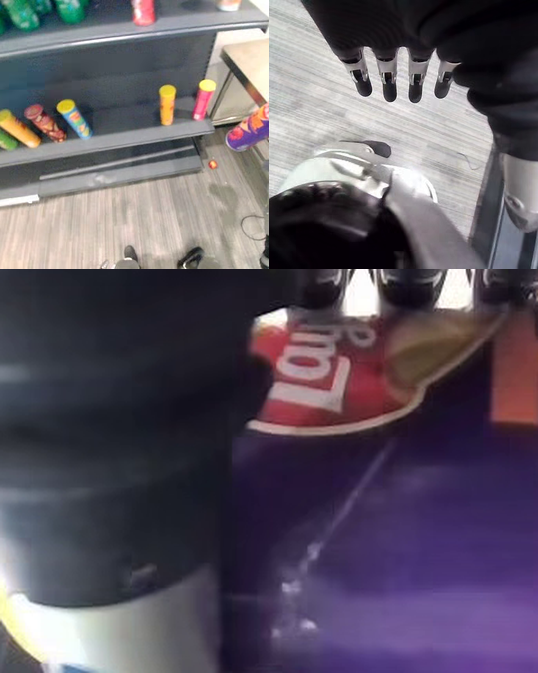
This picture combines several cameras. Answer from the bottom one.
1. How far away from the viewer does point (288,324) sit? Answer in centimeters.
10.0
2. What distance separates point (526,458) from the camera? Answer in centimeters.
7.2
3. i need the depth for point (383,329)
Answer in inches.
3.7
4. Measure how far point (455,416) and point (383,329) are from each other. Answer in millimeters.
25
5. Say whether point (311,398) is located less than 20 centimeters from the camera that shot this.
Yes
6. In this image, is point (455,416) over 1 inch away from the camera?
Yes
